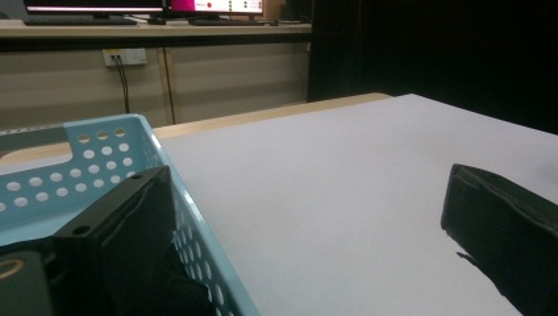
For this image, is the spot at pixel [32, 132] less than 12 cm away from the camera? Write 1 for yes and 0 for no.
0
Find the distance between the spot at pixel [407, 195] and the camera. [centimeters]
approximately 32 cm
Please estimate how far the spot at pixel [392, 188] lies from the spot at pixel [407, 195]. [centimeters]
approximately 2 cm
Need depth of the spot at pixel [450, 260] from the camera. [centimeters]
approximately 24 cm
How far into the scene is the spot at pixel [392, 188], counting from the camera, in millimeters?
approximately 333 mm
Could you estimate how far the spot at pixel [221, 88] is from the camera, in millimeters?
approximately 1611 mm
